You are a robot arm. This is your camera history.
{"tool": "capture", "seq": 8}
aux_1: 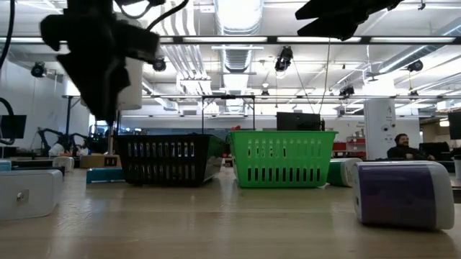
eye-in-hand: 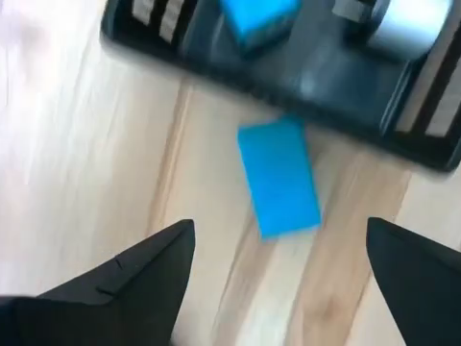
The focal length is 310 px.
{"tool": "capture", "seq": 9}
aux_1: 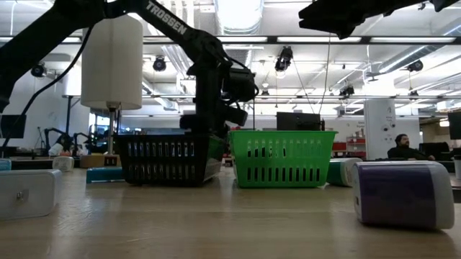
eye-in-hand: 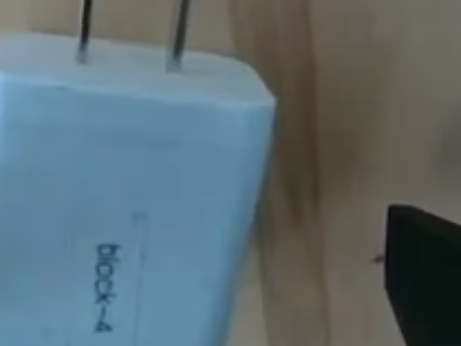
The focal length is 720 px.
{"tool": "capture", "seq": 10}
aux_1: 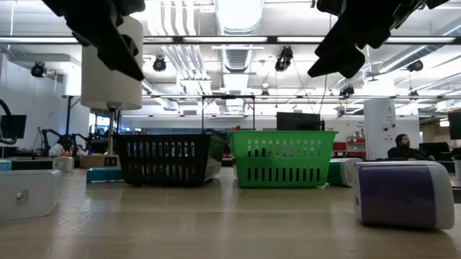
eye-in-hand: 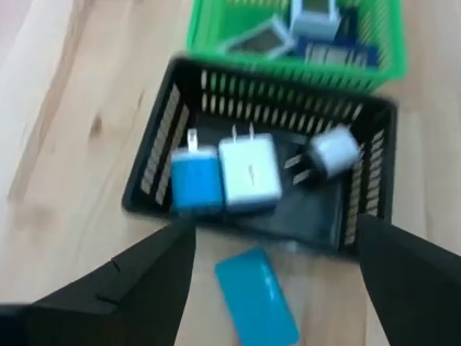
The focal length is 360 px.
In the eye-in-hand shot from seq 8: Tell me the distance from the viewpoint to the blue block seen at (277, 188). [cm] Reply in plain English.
16.6 centimeters from the camera.
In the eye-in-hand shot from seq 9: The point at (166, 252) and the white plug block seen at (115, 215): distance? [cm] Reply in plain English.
That's roughly 0.8 centimeters.
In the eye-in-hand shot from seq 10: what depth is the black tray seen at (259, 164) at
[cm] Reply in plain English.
23.9 centimeters or so.
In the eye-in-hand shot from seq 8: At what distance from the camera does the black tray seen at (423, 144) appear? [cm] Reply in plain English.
The black tray seen at (423, 144) sits about 13.3 centimeters away.
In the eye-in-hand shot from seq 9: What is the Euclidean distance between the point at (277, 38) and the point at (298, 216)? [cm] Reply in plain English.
I'd say 3.1 centimeters.
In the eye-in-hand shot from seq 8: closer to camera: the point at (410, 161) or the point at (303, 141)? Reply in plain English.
The point at (410, 161), by the look of it.
